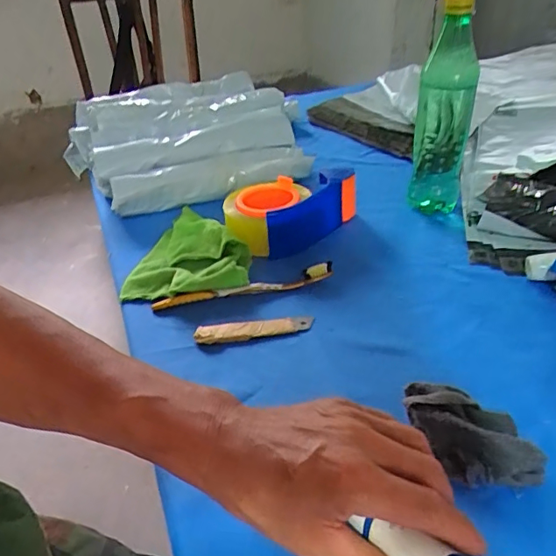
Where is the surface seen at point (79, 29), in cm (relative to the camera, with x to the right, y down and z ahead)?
(-56.6, -70.8, 143.3)

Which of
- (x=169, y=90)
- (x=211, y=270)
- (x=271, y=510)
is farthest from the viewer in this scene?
(x=169, y=90)

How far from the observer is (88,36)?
4.749 feet

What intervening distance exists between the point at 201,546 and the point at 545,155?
2.132 feet

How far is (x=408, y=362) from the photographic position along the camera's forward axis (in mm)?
428

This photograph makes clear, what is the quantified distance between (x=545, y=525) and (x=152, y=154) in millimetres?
598

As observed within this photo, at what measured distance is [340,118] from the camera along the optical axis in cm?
92.6

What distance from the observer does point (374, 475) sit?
258mm

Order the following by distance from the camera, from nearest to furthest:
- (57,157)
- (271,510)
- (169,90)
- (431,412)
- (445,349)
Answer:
(271,510), (431,412), (445,349), (169,90), (57,157)

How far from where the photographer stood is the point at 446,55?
58.5 centimetres

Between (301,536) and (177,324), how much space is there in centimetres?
25.8

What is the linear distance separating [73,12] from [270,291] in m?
1.262

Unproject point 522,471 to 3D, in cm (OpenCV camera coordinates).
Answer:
(15.2, 12.0, 31.3)

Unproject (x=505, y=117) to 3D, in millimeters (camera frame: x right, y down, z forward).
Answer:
(352, -248, 779)

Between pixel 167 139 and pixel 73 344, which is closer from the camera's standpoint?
pixel 73 344

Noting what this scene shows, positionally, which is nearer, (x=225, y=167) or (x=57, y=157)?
(x=225, y=167)

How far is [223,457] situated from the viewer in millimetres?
281

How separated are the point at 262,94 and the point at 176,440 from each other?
2.072 ft

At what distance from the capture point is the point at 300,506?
26.4 cm

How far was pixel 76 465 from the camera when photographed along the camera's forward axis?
43.33 inches

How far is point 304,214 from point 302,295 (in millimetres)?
100

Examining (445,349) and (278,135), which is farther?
(278,135)

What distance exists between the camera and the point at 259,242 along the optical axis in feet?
1.818
